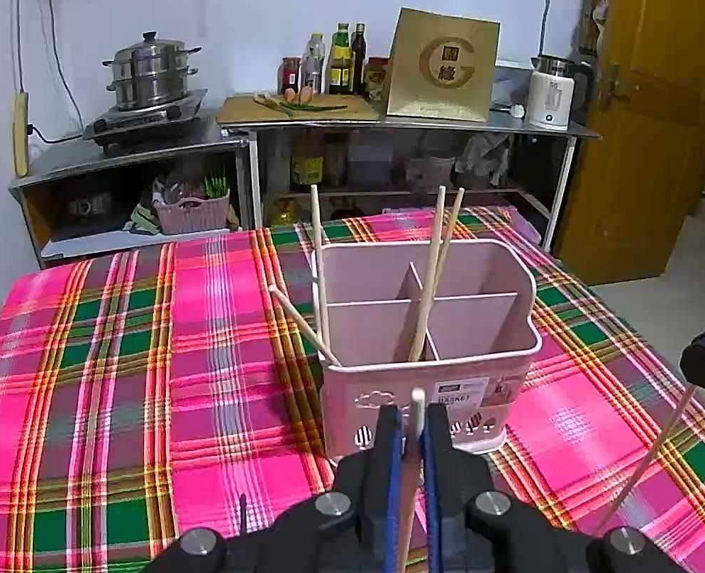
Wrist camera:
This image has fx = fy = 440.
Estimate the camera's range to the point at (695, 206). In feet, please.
Roughly 8.6 ft.
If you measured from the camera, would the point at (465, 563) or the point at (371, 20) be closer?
The point at (465, 563).
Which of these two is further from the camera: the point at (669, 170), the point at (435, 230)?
The point at (669, 170).
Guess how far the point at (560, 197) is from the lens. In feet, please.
Roughly 4.5 ft.
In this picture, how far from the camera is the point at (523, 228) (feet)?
Roughly 4.9 ft.
